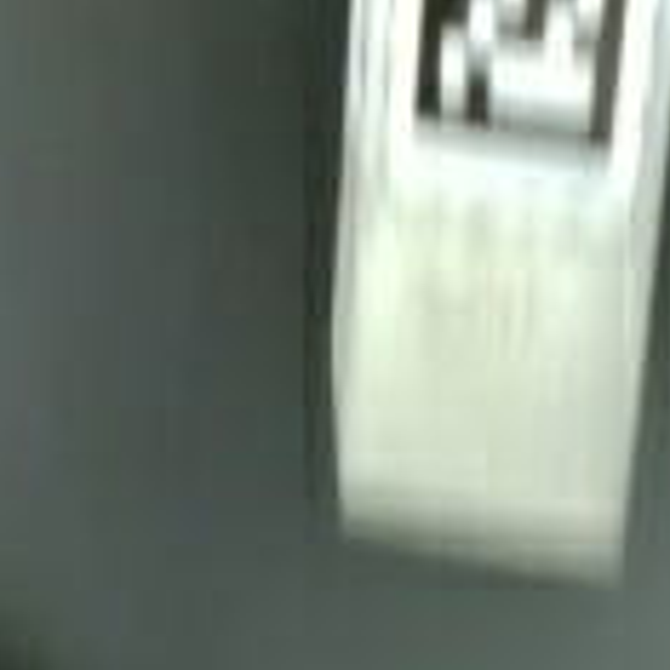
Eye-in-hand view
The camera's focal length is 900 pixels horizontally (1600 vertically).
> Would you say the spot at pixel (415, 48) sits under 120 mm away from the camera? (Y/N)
Y
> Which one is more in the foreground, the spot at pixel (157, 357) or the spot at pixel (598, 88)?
The spot at pixel (598, 88) is closer.
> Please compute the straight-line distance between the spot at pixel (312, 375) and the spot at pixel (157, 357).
roughly 21 mm
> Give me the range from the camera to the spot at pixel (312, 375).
Looks like 124 mm.
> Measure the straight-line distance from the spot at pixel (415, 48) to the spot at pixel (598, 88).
Best guess: 19 mm.
